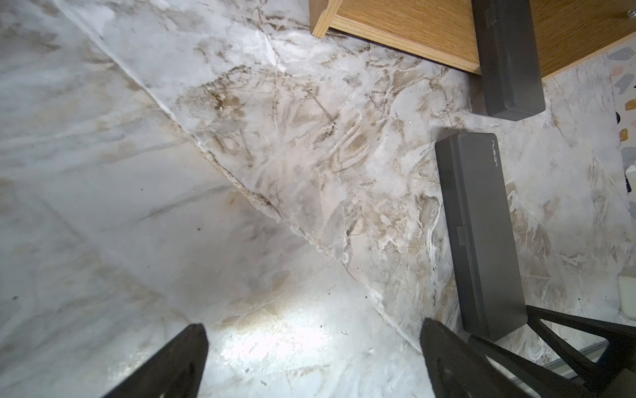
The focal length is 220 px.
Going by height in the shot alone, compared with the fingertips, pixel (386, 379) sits lower.
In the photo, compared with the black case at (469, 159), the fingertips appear lower.
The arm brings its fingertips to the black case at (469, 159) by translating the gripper 0.156 m to the right, 0.027 m up and 0.158 m forward.
